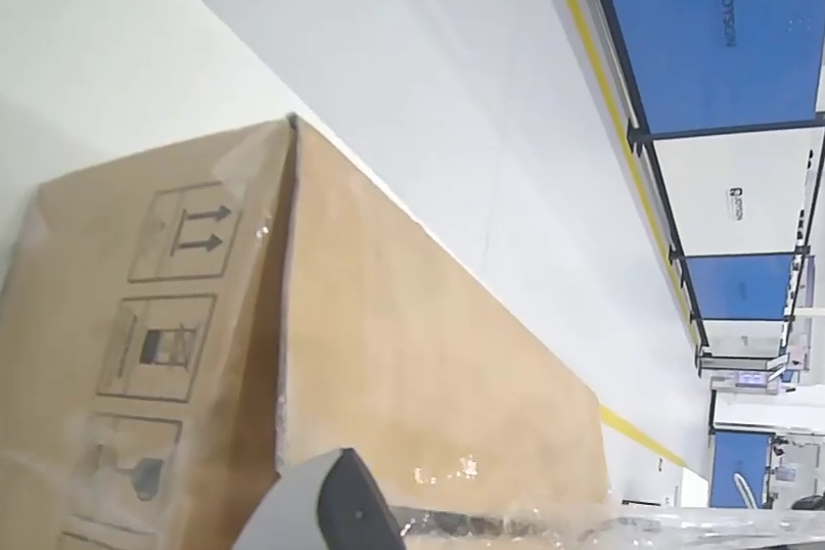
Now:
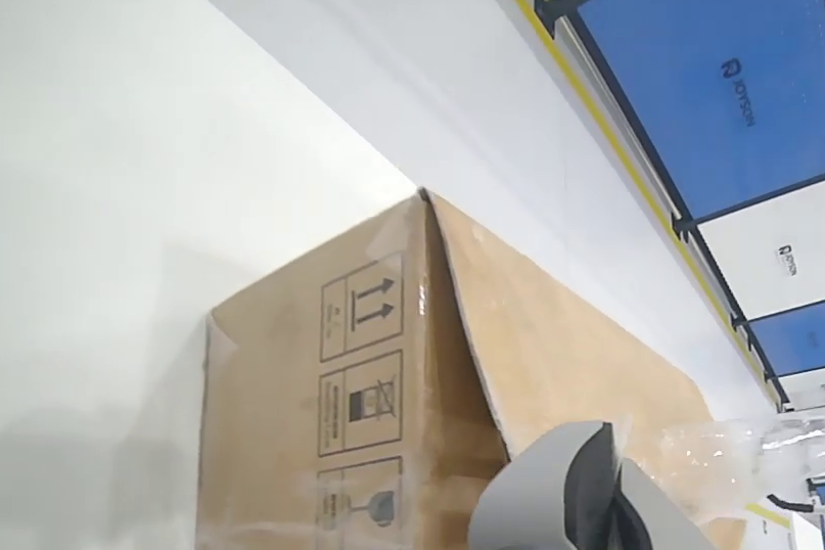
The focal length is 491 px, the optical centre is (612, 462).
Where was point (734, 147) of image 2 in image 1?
[708, 64]
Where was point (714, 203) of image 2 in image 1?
[674, 123]
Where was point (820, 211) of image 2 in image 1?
[779, 157]
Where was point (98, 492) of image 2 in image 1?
out of view
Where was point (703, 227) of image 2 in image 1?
[659, 145]
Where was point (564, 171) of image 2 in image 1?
[516, 40]
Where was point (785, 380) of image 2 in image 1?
[709, 324]
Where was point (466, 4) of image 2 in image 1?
out of view
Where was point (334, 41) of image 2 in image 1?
out of view
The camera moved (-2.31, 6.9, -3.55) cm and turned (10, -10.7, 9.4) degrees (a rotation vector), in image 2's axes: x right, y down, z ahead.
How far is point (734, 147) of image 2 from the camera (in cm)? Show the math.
In image 1: (708, 64)
Lens distortion: too large to triangulate
Depth by eye ≈ 249.7 cm
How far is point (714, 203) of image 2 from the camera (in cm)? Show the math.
In image 1: (674, 123)
Lens distortion: too large to triangulate
Depth by eye ≈ 287.6 cm
